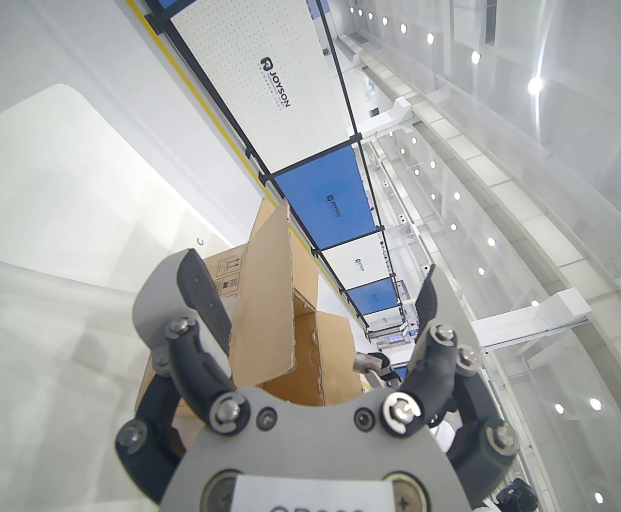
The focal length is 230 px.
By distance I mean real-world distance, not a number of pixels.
Query: What is the direct line distance between pixel (190, 124) and pixel (542, 126)? Answer in a sentence.
Result: Measured in 3D, the distance from pixel (190, 124) to pixel (542, 126) is 6.01 metres.
Query: How far apart are pixel (309, 55) and pixel (364, 278) in real space, point to point? Answer in a sentence.
Result: Between pixel (309, 55) and pixel (364, 278), the distance is 3.54 metres.
Query: Distance of pixel (536, 49) from the lens? Answer in a sentence.
Result: The camera is separated from pixel (536, 49) by 3.43 metres.
Query: Camera distance of pixel (305, 180)? Answer in a sentence.
Result: Relative to the camera, pixel (305, 180) sits at a depth of 2.80 metres.
Query: What's the camera depth reading for pixel (364, 278)? Answer in a sentence.
Result: Pixel (364, 278) has a depth from the camera of 4.51 metres.
Query: depth from camera for pixel (309, 55)
Answer in a sentence.
Result: The camera's distance to pixel (309, 55) comes out to 1.85 metres.
Query: I'd like the distance from the camera to pixel (542, 126). Answer in a sentence.
Result: The distance from the camera to pixel (542, 126) is 4.07 metres.
